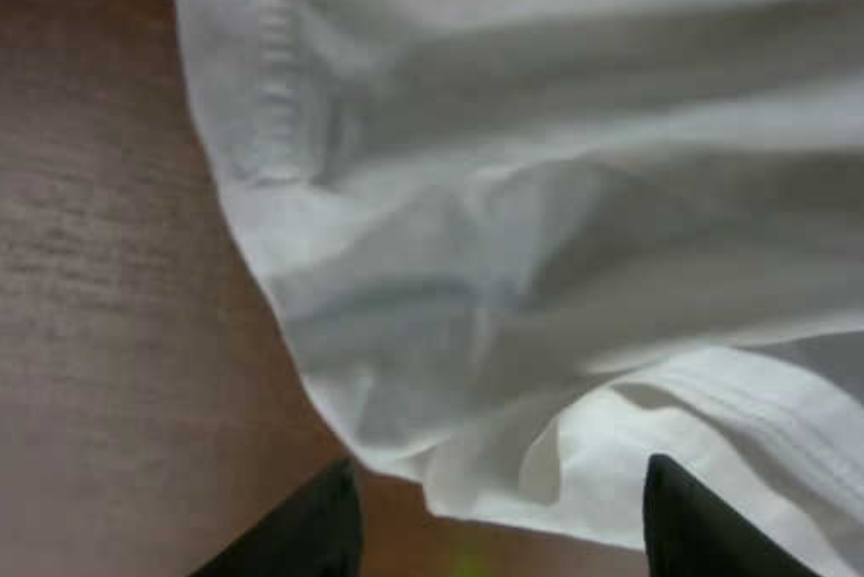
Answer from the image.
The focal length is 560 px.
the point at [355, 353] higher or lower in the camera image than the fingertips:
higher
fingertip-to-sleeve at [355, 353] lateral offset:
left: 0.036 m
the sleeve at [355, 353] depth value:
0.135 m
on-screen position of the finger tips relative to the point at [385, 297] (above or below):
below
